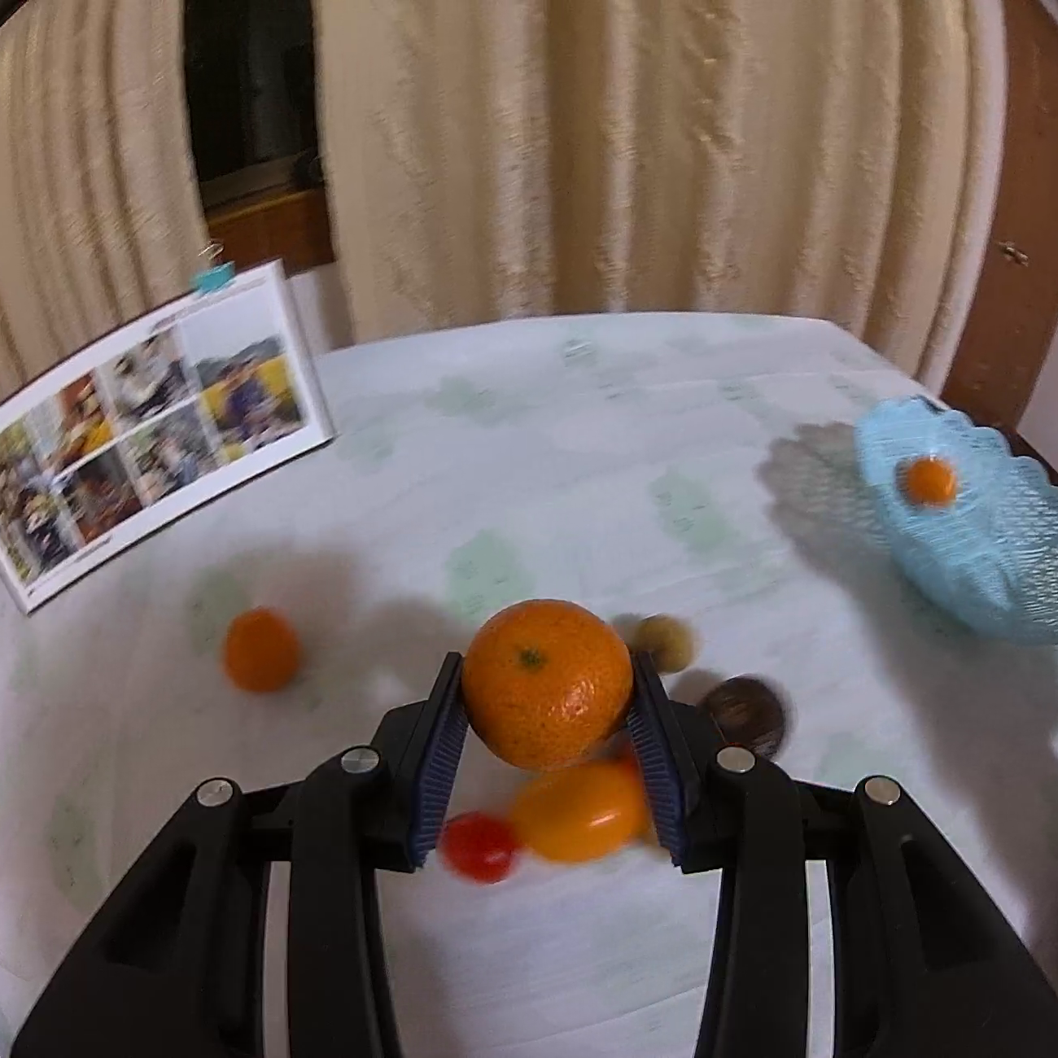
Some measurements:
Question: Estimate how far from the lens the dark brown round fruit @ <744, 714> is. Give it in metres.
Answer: 0.170 metres

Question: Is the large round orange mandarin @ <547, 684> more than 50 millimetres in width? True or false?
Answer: false

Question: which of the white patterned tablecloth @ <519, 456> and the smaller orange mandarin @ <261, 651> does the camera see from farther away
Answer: the white patterned tablecloth

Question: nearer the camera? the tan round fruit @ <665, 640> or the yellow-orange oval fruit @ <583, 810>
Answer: the yellow-orange oval fruit

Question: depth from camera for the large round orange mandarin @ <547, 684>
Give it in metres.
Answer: 0.097 metres

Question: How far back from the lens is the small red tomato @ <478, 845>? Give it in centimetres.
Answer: 14.2 centimetres

